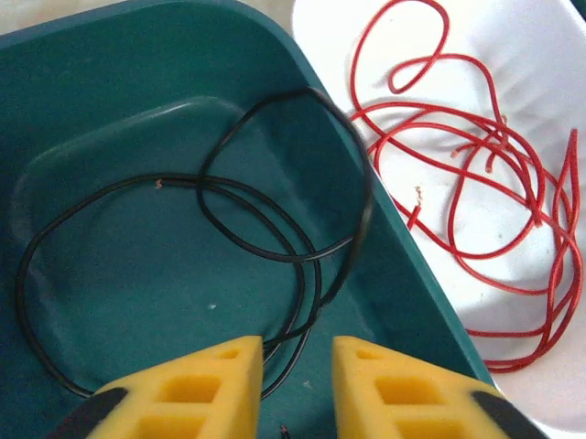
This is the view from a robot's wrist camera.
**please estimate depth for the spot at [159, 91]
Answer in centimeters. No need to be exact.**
It's 19 cm away.

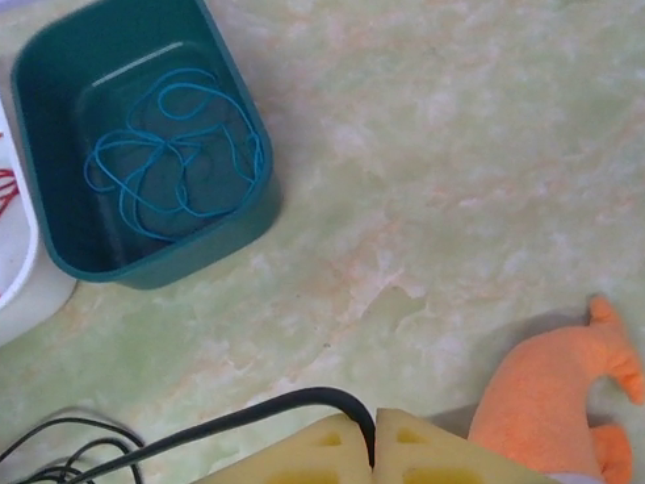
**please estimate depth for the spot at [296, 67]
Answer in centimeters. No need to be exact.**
It's 45 cm away.

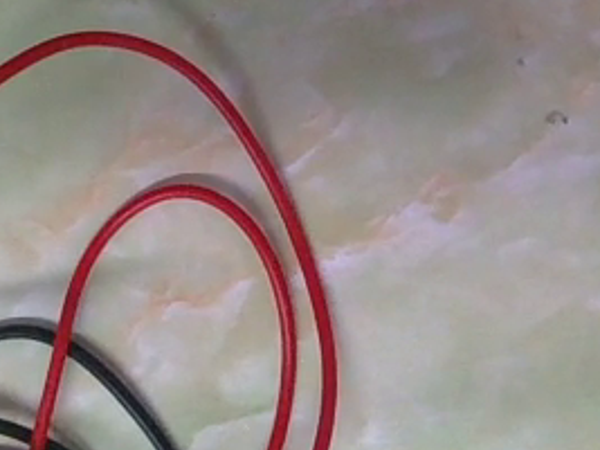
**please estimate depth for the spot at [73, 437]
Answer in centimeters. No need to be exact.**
It's 21 cm away.

